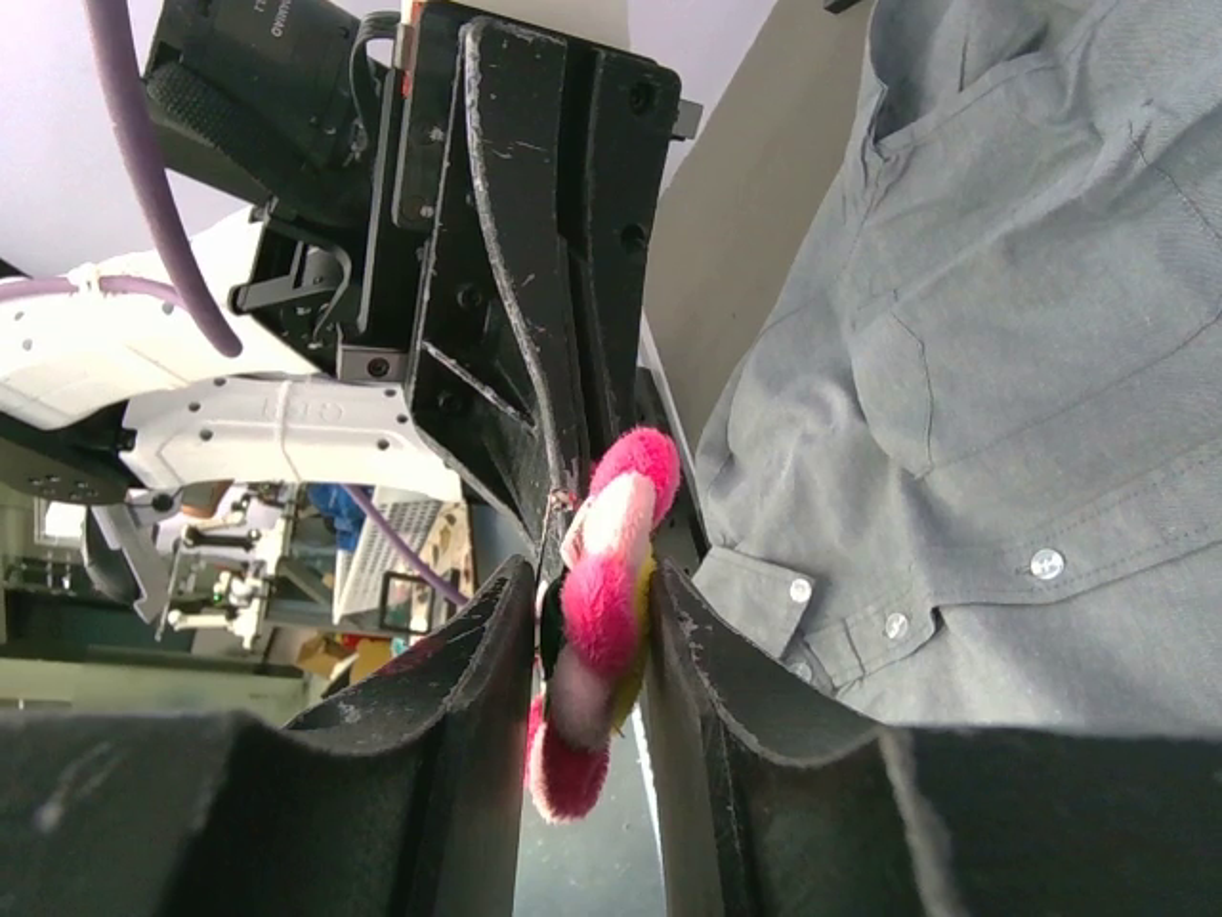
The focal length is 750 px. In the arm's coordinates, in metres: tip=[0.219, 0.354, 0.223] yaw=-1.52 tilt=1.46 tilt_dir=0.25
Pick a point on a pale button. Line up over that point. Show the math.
Pale button: at (1051, 562)
Where the gripper would land: (1138, 671)
Error right in the picture ~ -0.018 m
Error up in the picture ~ 0.043 m
Picture right, in the arm's axes = (cos(yaw), sin(yaw)) = (cos(-1.52), sin(-1.52)) = (0.051, -0.999)
Picture up, in the arm's axes = (-sin(yaw), cos(yaw)) = (0.999, 0.051)
Move = error right * picture right + error up * picture up = -0.018 * (0.051, -0.999) + 0.043 * (0.999, 0.051) = (0.042, 0.020) m
Goal = tip + move = (0.219, 0.354) + (0.042, 0.020) = (0.261, 0.374) m
Distance to move = sqrt(0.042**2 + 0.020**2) = 0.047 m
Lined up already (within 0.02 m)? 0.047 >= 0.02, so no
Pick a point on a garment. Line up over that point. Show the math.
Garment: at (961, 449)
Where the gripper would land: (1138, 671)
Error right in the picture ~ -0.036 m
Error up in the picture ~ 0.096 m
Picture right, in the arm's axes = (cos(yaw), sin(yaw)) = (cos(-1.52), sin(-1.52)) = (0.051, -0.999)
Picture up, in the arm's axes = (-sin(yaw), cos(yaw)) = (0.999, 0.051)
Move = error right * picture right + error up * picture up = -0.036 * (0.051, -0.999) + 0.096 * (0.999, 0.051) = (0.094, 0.041) m
Goal = tip + move = (0.219, 0.354) + (0.094, 0.041) = (0.313, 0.395) m
Distance to move = sqrt(0.094**2 + 0.041**2) = 0.103 m
Lined up already (within 0.02 m)? 0.103 >= 0.02, so no
